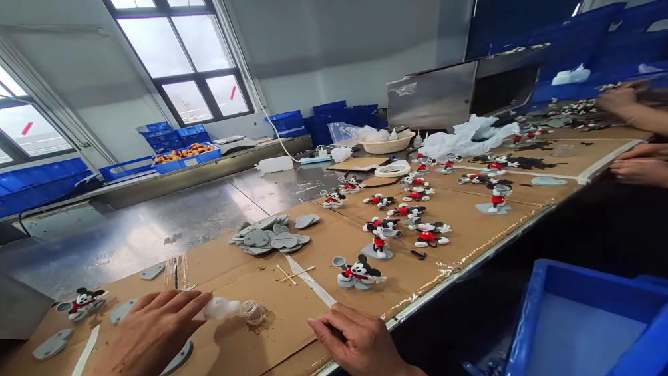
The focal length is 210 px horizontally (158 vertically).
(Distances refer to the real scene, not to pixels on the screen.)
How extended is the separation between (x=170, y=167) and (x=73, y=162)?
0.68 m

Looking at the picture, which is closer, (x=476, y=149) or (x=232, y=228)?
(x=232, y=228)

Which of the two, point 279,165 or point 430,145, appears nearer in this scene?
point 430,145

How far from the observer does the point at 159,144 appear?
226.6 centimetres

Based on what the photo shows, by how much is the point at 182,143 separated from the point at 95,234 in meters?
2.01

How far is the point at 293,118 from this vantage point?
3.35m

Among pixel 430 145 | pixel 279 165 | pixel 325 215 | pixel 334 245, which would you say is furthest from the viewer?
pixel 279 165

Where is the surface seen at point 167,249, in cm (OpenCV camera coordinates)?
(-48.0, 23.8, 50.4)

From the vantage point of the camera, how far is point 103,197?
985mm

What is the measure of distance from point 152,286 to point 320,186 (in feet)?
2.04

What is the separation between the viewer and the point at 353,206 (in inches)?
23.83

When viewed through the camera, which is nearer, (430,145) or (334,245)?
(334,245)

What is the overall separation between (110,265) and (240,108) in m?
3.31

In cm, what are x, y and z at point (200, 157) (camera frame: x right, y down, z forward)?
(-79.9, -24.5, 112.6)

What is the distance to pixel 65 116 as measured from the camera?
184.3cm

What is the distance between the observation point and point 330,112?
348.1cm

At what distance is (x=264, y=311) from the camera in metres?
0.30

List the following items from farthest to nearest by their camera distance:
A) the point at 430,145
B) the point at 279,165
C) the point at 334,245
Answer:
the point at 279,165 > the point at 430,145 > the point at 334,245

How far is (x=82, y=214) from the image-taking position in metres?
0.86

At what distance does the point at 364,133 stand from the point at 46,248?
2012mm

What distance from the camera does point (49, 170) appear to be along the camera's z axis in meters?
0.89

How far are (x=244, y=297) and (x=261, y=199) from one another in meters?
0.47

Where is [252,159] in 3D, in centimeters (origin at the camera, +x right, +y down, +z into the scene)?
(-53.1, -24.4, 129.2)
